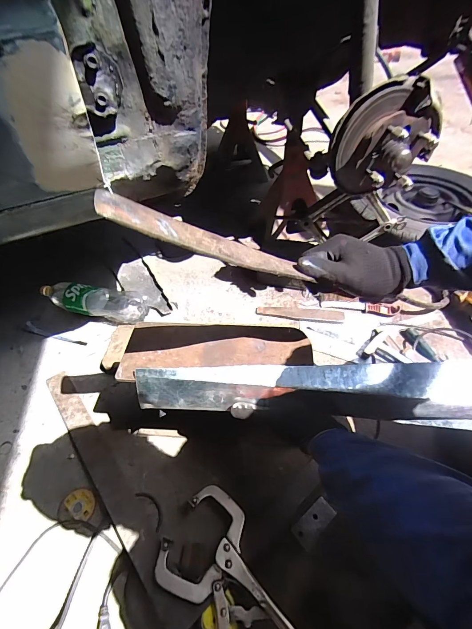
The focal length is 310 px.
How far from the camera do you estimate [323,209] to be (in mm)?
820

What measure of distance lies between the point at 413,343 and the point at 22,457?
3.204ft

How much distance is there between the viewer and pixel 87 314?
89.2cm

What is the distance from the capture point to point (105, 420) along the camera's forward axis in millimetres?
717

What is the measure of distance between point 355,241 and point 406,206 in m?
0.867

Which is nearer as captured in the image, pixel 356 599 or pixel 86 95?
pixel 86 95

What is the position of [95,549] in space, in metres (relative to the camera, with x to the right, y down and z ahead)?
(-0.252, 0.422, 0.554)

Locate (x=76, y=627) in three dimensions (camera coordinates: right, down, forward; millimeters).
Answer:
(-257, 504, 496)

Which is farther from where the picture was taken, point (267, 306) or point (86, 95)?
point (267, 306)

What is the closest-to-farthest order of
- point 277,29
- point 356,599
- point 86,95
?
point 86,95
point 356,599
point 277,29

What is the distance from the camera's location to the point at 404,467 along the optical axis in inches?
12.83

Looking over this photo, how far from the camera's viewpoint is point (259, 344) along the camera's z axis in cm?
53.9

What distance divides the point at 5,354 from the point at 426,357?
1130 millimetres

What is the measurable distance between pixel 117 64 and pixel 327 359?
728mm

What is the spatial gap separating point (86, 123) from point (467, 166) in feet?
6.482

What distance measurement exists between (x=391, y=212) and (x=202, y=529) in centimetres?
108.7

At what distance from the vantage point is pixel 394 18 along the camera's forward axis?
0.733 meters

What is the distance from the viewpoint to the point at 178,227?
0.322m

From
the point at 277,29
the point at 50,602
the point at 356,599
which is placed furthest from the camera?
the point at 277,29

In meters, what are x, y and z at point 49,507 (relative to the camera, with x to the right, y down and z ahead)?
(-0.365, 0.377, 0.602)

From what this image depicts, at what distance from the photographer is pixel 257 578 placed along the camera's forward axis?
0.496 meters

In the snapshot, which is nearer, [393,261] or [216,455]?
[393,261]

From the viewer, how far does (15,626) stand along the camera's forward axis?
49.9 centimetres
